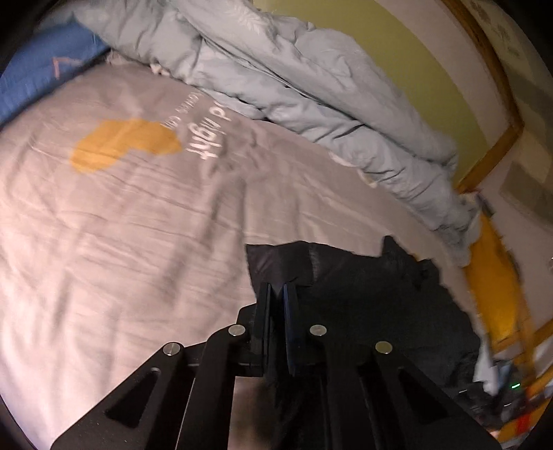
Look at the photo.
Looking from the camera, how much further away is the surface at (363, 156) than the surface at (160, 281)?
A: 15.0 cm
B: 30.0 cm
B
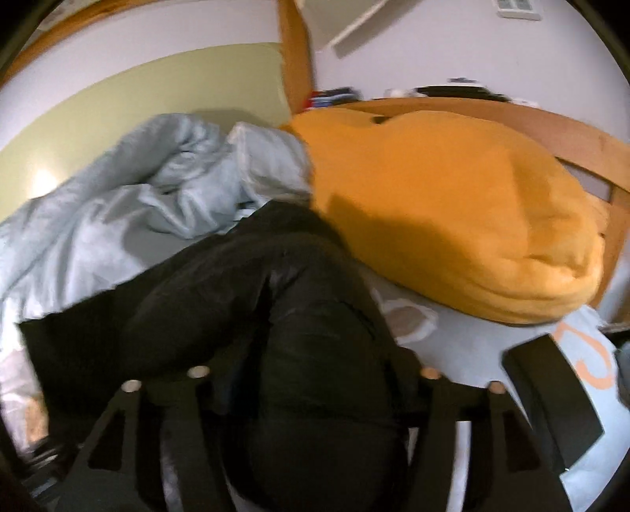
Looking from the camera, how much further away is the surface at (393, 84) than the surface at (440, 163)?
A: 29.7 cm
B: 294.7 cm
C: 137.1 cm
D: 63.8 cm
A
